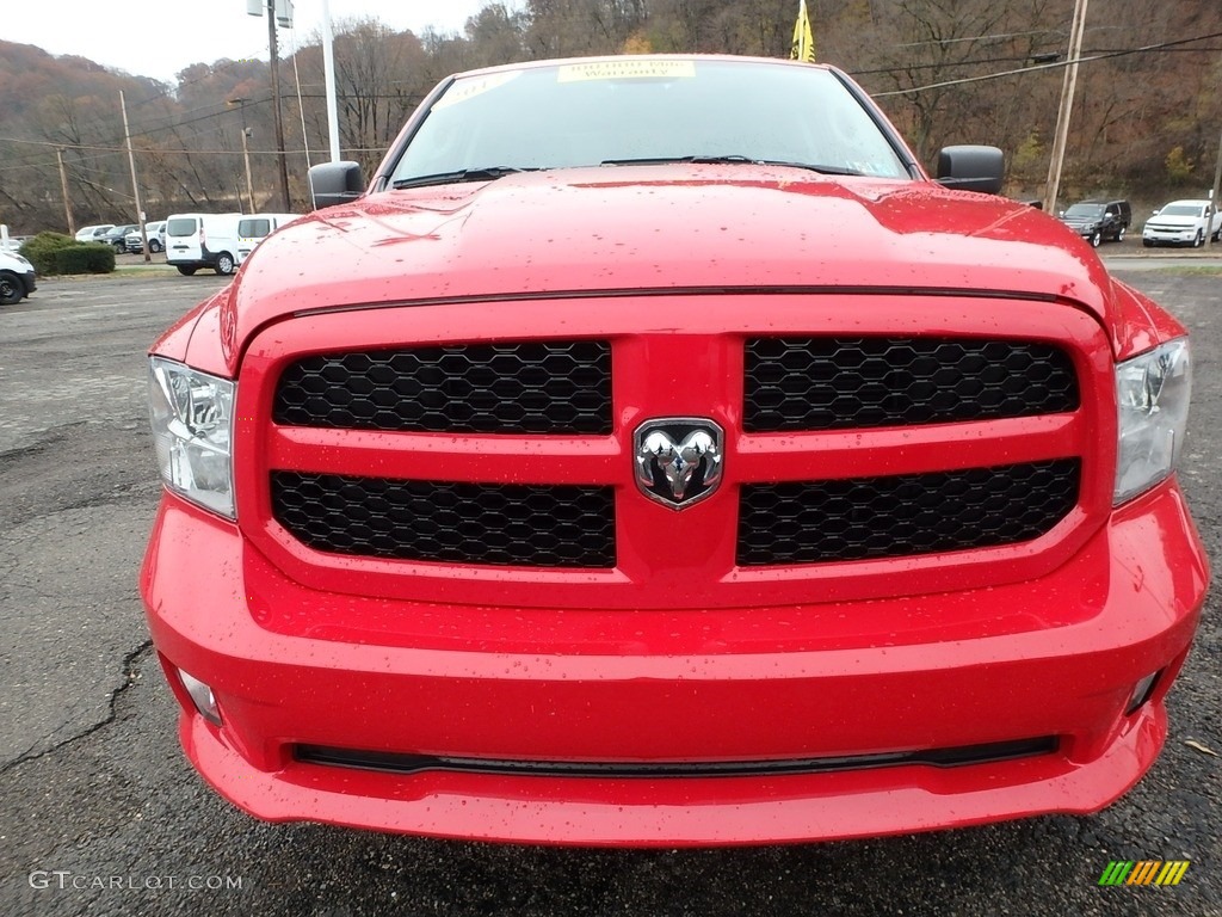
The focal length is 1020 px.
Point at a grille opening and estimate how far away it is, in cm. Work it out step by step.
Location: (678, 767)
Edge pixels: (306, 761), (1057, 749)
Apparent span = √((1057 - 306)² + (761 - 749)²) = 751 px
Real span ≈ 136.8 cm
Depth = focal length · real span / apparent span = 1020 · 136.8 / 751 = 185.8 cm
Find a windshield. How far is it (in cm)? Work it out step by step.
Location: (648, 119)
Edge pixels: (417, 131), (868, 116)
Apparent span = √((868 - 417)² + (131 - 116)²) = 451 px
Real span ≈ 143.6 cm
Depth = focal length · real span / apparent span = 1020 · 143.6 / 451 = 324.8 cm
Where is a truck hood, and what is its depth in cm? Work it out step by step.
Location: (660, 244)
Edge pixels: (251, 256), (1081, 244)
Apparent span = √((1081 - 251)² + (256 - 244)²) = 830 px
Real span ≈ 156.1 cm
Depth = focal length · real span / apparent span = 1020 · 156.1 / 830 = 191.8 cm
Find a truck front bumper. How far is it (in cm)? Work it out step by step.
Location: (676, 702)
Edge pixels: (185, 702), (1167, 688)
Apparent span = √((1167 - 185)² + (702 - 688)²) = 982 px
Real span ≈ 174.6 cm
Depth = focal length · real span / apparent span = 1020 · 174.6 / 982 = 181.4 cm
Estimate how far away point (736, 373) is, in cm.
173.0
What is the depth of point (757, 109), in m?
3.242
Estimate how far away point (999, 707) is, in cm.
177.0
